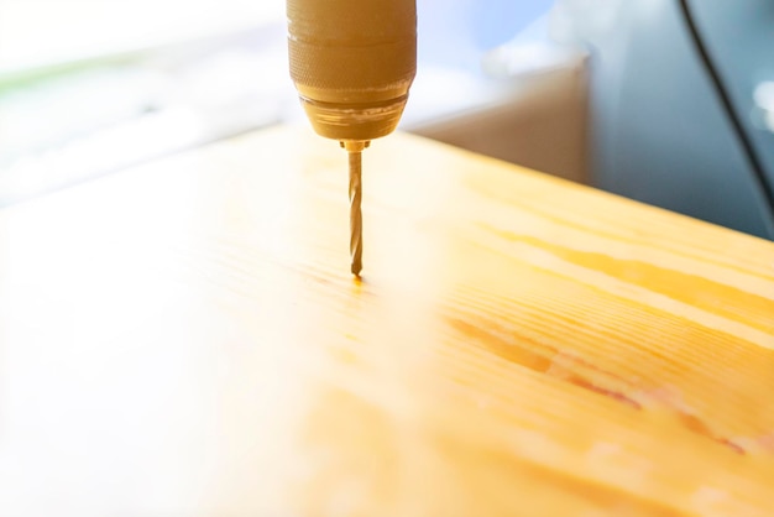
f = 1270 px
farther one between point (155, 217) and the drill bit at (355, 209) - Point (155, 217).
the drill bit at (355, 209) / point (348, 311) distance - 3.2 cm.
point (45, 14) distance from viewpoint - 48.3 cm.
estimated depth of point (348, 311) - 39.7 cm.
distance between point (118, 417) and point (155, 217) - 12.5 cm.
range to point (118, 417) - 35.0 cm.
